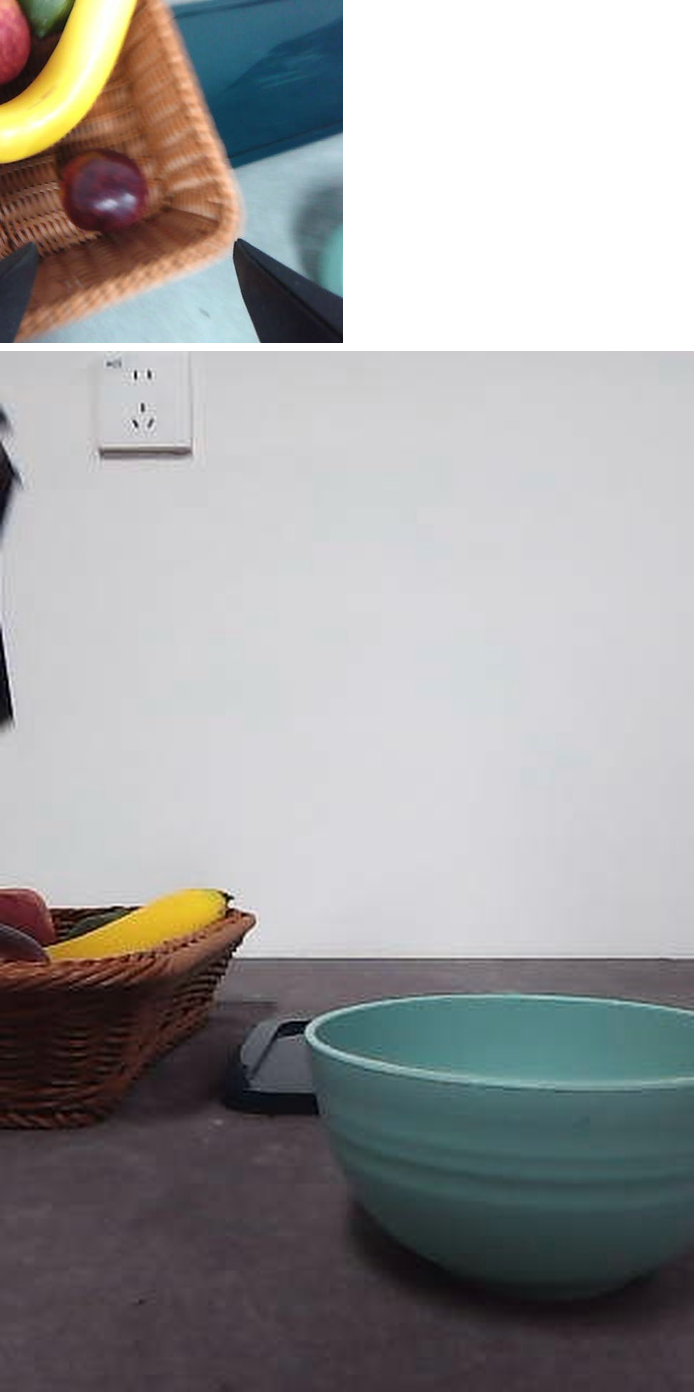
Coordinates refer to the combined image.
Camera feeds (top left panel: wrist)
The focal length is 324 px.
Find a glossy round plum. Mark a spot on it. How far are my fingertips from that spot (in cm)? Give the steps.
Where the fingertips would meet: at (139, 249), depth ≈ 12.3 cm
Glossy round plum: at (103, 190), depth ≈ 19.9 cm
Forward = object depth − fingertip depth = 19.9 − 12.3 = 7.6 cm
Right of the fingertips ≈ -2.1 cm
Down from the fingertips ≈ -1.8 cm
Distance = √(forward² + right² + down²) = √(7.6² + (-2.1)² + (-1.8)²) = 8.1 cm
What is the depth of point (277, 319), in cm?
9.1
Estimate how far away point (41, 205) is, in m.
0.250
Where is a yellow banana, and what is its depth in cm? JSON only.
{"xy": [46, 93], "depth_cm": 22.3}
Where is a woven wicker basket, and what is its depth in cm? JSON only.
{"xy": [189, 143], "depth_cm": 24.2}
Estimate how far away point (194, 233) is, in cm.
22.9
